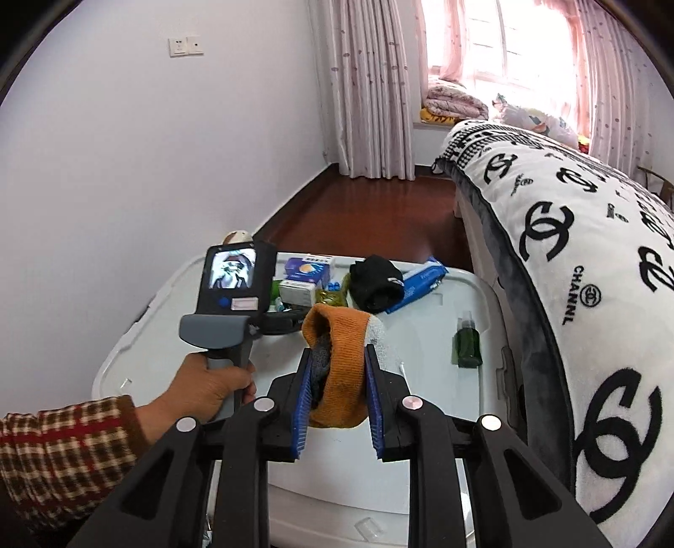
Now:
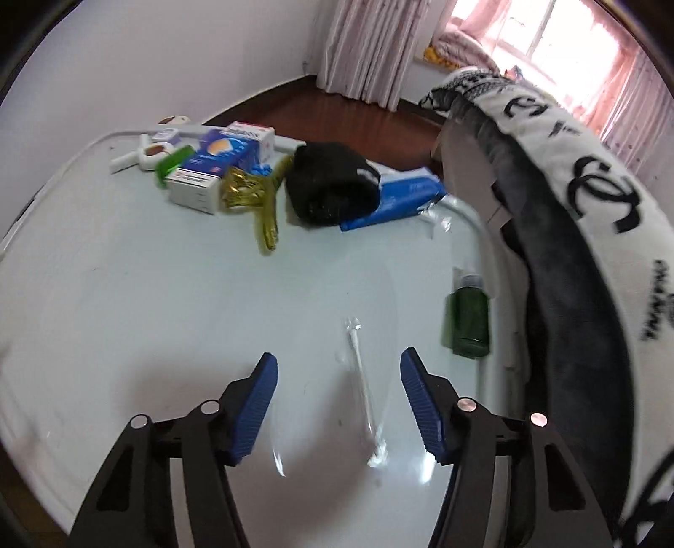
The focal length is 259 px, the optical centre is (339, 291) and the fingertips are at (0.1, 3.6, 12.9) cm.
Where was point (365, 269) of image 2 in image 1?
[403, 332]
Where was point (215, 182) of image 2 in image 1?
[313, 287]
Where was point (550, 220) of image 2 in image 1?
[512, 266]
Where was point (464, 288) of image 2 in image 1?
[462, 328]
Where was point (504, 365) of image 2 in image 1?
[496, 368]
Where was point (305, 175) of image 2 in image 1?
[360, 286]
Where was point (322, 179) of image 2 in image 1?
[370, 288]
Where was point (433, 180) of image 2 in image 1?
[436, 266]
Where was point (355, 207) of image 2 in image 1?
[392, 300]
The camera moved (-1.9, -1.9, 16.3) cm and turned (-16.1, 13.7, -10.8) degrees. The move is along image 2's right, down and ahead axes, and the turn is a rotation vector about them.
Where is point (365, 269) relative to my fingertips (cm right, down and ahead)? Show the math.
Same point in image 1: (403, 332)
Lens distortion: too large to triangulate
Depth ≈ 19.5 cm
Right of the camera = (x − centre x) × depth ÷ focal length = (365 − 339) × 19.5 ÷ 259 = 2.0 cm
Down from the camera = (y − centre y) × depth ÷ focal length = (269 − 291) × 19.5 ÷ 259 = -1.7 cm
From the fingertips = (right, down, depth) − fingertips = (2.0, -1.7, 19.5) − (0.1, 3.6, 12.9) = (1.9, -5.3, 6.6) cm
If I closed now, would that point be between the fingertips? no
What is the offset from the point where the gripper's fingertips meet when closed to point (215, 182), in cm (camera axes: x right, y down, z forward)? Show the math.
Same point in image 1: (313, 287)
Lens distortion: too large to triangulate
Depth ≈ 17.4 cm
Right of the camera ≈ -9.8 cm
Down from the camera ≈ -8.6 cm
From the fingertips = (right, down, depth) − fingertips = (-9.8, -8.6, 17.4) − (0.1, 3.6, 12.9) = (-9.9, -12.2, 4.5) cm
If I closed now, would that point be between the fingertips? no
